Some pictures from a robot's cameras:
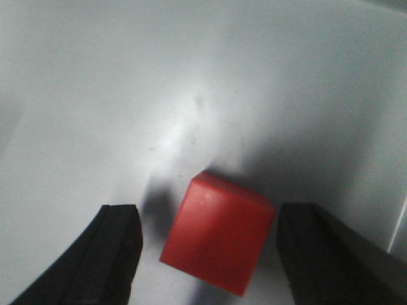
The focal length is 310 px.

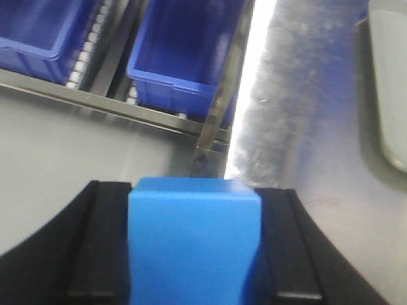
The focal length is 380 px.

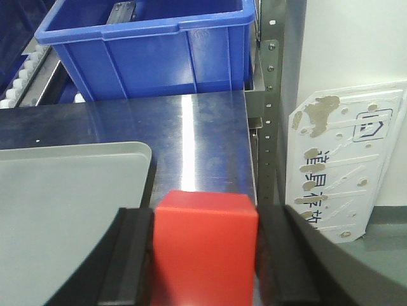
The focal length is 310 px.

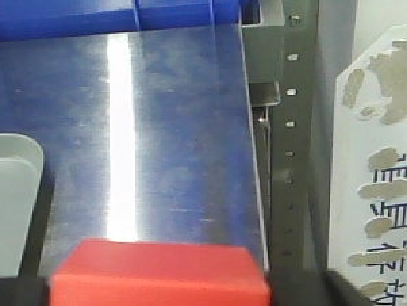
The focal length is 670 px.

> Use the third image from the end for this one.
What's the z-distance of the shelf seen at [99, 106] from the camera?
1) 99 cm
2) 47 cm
1
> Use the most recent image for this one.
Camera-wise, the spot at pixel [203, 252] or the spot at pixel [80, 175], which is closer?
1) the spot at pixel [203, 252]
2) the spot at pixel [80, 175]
1
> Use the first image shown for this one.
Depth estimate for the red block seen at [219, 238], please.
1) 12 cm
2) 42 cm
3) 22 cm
1
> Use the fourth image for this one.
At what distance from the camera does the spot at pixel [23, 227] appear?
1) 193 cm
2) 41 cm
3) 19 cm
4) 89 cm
2
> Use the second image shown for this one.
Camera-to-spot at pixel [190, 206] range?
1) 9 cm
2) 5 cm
1
